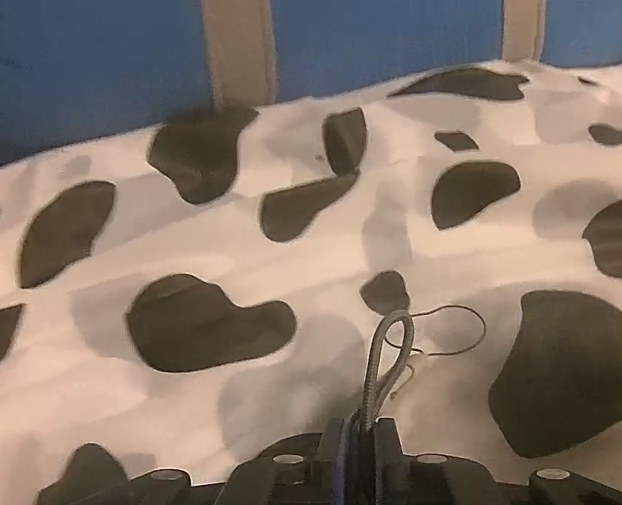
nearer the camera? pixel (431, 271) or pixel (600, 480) pixel (600, 480)
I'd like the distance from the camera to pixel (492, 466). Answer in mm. 166
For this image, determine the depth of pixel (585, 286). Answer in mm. 224
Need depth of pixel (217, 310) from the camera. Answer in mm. 237
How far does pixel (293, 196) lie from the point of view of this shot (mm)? 287
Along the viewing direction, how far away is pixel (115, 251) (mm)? 260
